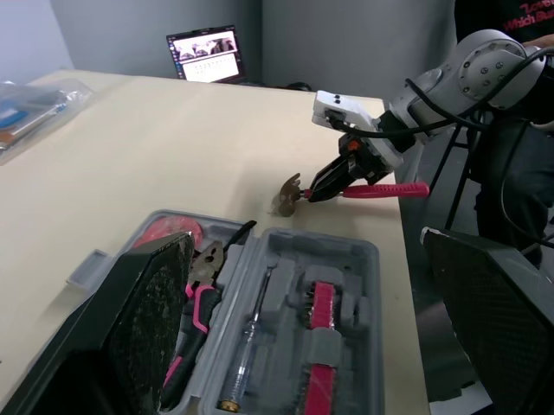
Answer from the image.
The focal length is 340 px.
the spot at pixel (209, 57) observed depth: 1108 millimetres
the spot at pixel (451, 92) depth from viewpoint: 312 millimetres
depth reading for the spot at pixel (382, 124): 350 millimetres
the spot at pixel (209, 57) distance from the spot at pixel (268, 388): 1092 millimetres
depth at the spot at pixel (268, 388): 234 millimetres
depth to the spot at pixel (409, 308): 295 millimetres
